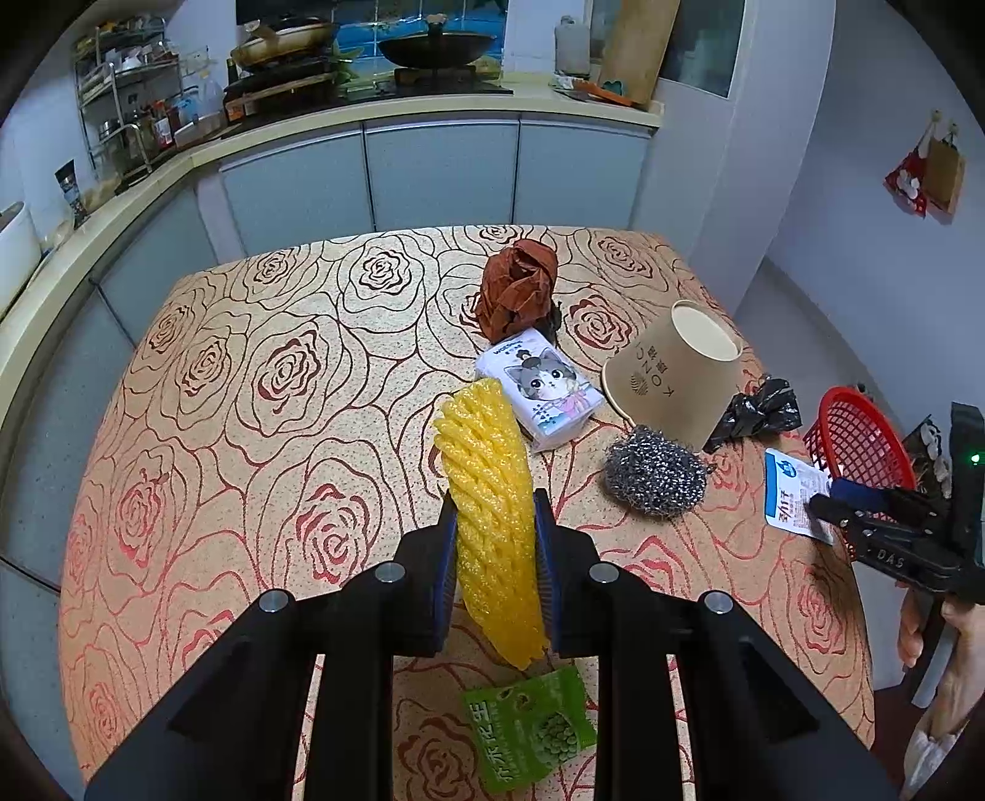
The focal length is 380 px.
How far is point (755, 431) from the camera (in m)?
0.224
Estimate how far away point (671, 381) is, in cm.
20.2
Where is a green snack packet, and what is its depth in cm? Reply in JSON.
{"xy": [528, 727], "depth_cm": 12.8}
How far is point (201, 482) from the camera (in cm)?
20.7
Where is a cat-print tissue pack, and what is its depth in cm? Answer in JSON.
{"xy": [552, 398], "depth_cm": 22.6}
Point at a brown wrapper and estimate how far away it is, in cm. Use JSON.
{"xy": [521, 273], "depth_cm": 23.1}
